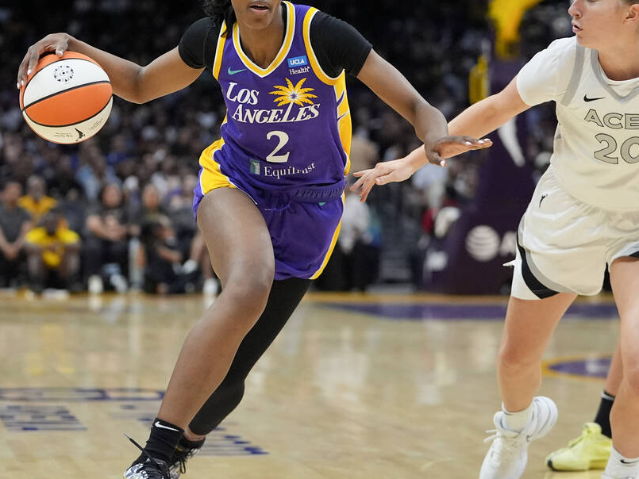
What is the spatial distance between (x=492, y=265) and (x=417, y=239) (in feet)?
10.9

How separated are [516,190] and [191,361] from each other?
34.9 ft

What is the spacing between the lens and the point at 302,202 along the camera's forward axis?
4365 mm

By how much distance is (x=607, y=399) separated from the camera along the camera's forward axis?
16.8ft

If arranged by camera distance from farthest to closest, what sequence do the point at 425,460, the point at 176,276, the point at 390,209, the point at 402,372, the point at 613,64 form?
the point at 390,209 > the point at 176,276 > the point at 402,372 > the point at 425,460 > the point at 613,64

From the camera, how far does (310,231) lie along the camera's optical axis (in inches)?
172

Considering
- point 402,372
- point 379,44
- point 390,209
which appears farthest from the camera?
point 379,44

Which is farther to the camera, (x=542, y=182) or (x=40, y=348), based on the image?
(x=40, y=348)

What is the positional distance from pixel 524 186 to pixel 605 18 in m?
10.4

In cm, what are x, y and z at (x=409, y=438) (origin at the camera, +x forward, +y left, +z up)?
(568, -41, -92)

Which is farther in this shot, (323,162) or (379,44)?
(379,44)

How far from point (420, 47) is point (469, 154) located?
5949 millimetres

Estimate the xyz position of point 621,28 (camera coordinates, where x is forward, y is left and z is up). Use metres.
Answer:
(3.94, -0.97, 0.68)

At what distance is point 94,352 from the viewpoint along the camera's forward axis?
8.99 m

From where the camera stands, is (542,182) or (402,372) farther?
(402,372)

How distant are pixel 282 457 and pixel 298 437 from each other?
501 millimetres

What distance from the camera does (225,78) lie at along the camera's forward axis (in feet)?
13.9

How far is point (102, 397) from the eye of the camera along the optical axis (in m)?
6.84

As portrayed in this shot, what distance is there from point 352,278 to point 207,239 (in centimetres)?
1170

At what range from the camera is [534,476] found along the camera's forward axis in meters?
4.89

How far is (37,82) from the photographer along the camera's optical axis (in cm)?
430

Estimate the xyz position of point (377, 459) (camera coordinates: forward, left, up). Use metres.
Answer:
(5.16, -0.24, -0.92)

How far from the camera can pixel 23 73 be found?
437 cm
